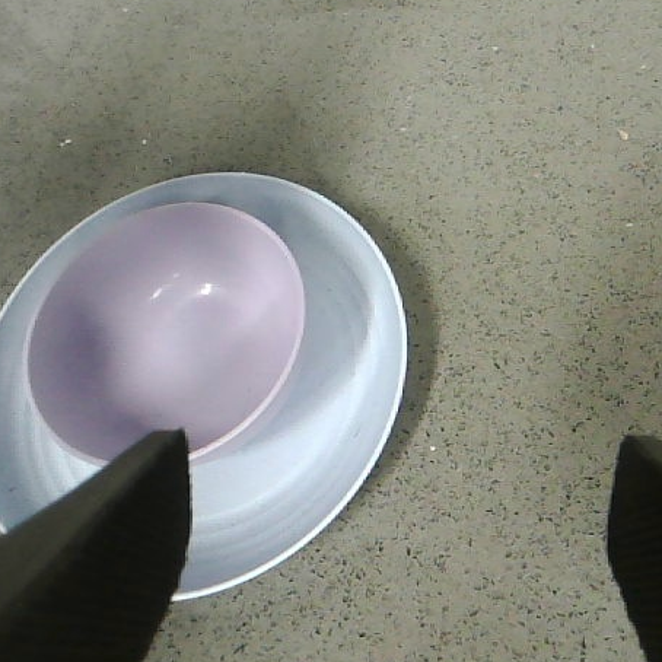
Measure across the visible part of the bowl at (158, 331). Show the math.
Actual size ≈ 12.7 cm
Endpoints: (30, 336), (302, 327)
Size in pixels = √((302 - 30)² + (336 - 327)²) = 272 px
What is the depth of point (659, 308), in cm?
37.1
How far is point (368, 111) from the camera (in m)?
0.460
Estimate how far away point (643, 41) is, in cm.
45.5
